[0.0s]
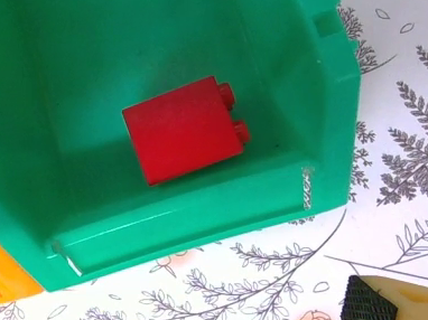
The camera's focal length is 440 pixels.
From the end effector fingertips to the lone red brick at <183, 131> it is 82 millimetres.
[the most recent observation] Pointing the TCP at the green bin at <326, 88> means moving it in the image up.
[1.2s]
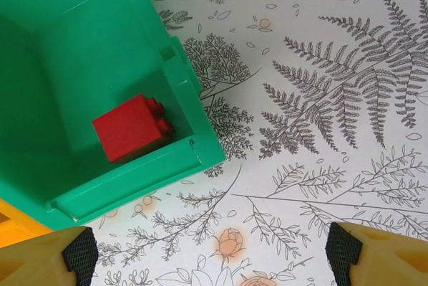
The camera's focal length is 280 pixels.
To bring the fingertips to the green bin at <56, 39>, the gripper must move 126 millimetres left, 43 millimetres up and 174 millimetres forward.
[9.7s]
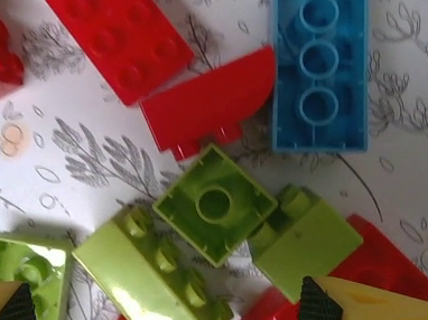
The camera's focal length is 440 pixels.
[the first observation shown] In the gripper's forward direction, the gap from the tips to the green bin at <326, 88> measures 47 millimetres.
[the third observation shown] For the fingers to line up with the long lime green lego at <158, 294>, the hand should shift 2 millimetres left.
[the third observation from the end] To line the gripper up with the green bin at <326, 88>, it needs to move 46 millimetres right.
